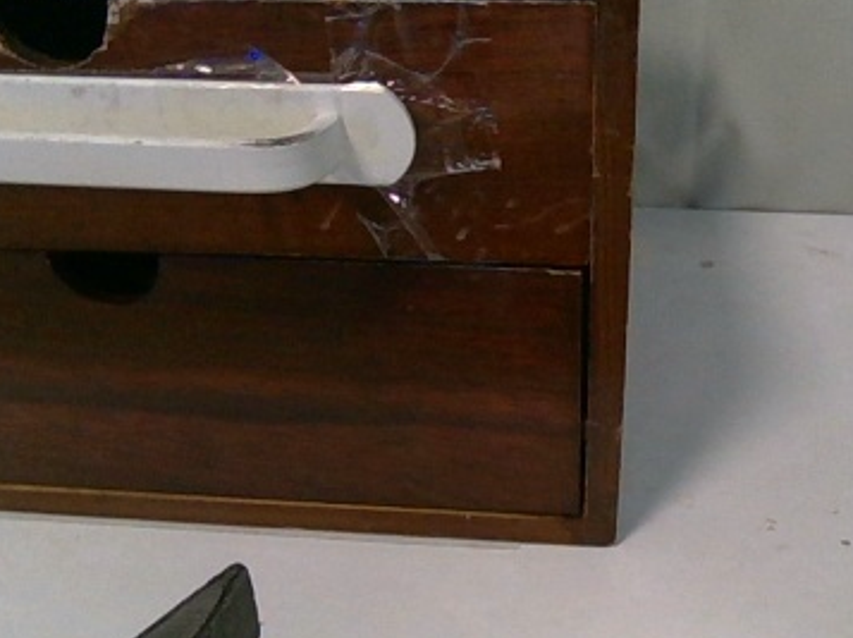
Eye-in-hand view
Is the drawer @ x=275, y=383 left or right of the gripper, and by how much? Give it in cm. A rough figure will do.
left: 11 cm
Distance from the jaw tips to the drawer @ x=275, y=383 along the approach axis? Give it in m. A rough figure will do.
0.21 m
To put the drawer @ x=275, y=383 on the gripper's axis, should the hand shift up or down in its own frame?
down
